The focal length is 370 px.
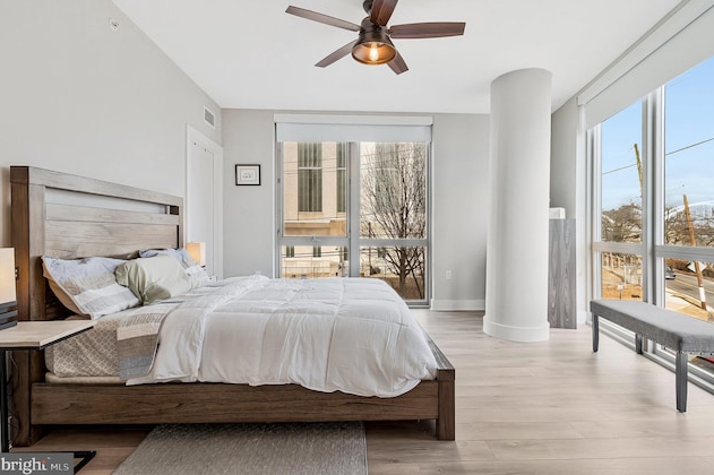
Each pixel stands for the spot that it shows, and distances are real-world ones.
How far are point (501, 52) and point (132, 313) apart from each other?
342 cm

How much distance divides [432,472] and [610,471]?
80cm

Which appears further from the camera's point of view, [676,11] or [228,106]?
[228,106]

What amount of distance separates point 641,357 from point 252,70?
171 inches

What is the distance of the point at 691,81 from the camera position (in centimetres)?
274

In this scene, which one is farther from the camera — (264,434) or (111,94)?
(111,94)

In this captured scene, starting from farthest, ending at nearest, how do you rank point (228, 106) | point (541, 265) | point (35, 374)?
point (228, 106) > point (541, 265) > point (35, 374)

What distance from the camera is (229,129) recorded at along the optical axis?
466 cm

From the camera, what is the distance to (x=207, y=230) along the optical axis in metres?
4.35

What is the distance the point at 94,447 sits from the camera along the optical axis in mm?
1811

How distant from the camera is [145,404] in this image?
71.9 inches

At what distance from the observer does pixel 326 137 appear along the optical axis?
15.6 feet

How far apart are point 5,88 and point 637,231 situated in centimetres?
465

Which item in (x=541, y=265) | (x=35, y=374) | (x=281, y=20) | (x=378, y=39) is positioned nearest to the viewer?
(x=35, y=374)

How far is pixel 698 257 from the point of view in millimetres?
2632

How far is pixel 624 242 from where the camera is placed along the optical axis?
3579 mm

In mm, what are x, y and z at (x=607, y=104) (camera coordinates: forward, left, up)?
(3630, -2484, 1321)

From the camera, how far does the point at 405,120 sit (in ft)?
15.6

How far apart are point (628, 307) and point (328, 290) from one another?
2.38 meters

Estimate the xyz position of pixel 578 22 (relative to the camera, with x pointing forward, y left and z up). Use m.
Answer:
(2.75, -1.67, 1.62)

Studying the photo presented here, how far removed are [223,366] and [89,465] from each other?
703 mm

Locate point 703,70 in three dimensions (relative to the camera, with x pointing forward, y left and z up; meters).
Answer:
(2.64, -2.51, 1.21)

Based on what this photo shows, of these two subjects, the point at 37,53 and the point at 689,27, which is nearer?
the point at 37,53
